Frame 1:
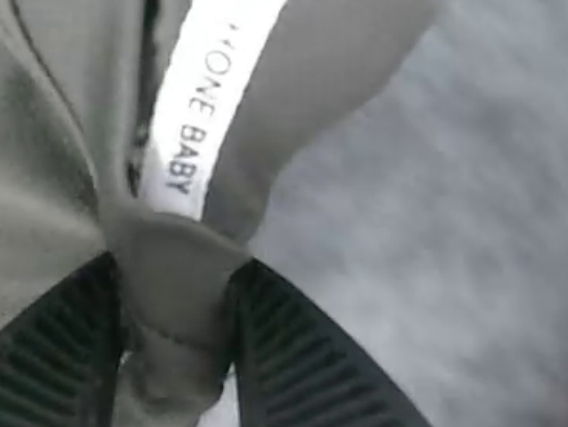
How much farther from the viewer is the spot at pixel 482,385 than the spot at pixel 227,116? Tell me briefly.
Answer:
Looks like 36 mm.
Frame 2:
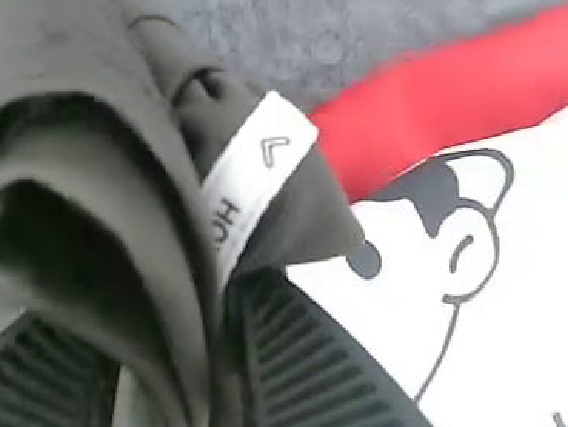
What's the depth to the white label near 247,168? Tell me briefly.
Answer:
Roughly 121 mm from the viewpoint.
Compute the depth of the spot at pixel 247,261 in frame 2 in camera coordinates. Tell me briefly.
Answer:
126 mm or so.
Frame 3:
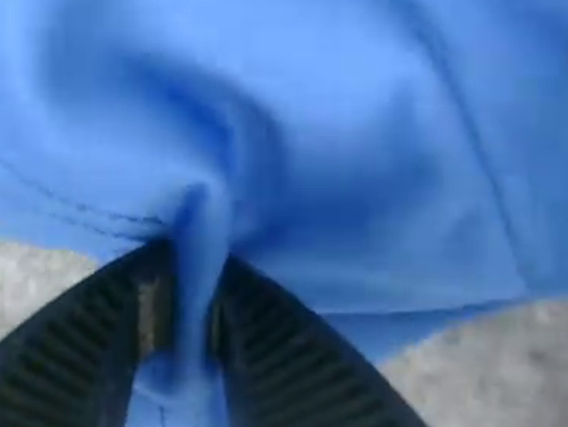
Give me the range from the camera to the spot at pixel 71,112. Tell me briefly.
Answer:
It's about 111 mm away.
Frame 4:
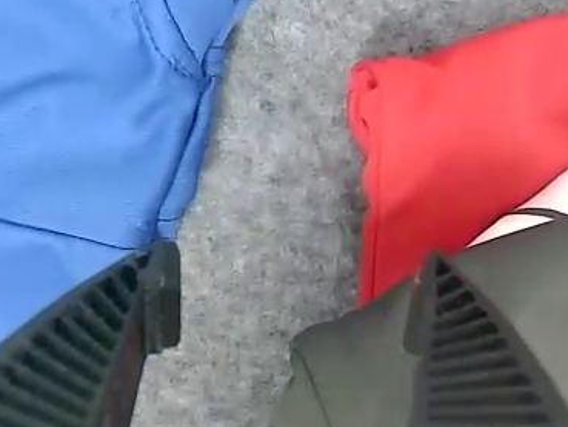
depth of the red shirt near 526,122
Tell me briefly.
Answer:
The depth is 205 mm.
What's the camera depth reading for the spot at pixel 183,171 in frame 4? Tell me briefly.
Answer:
I'd say 225 mm.
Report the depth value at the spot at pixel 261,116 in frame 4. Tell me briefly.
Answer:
I'd say 222 mm.
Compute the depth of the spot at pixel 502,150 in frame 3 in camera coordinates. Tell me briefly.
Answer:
Roughly 125 mm.
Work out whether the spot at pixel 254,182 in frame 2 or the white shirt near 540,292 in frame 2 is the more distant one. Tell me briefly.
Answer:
That would be the white shirt near 540,292 in frame 2.
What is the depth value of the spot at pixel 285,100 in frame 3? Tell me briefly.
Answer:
Depth: 117 mm.
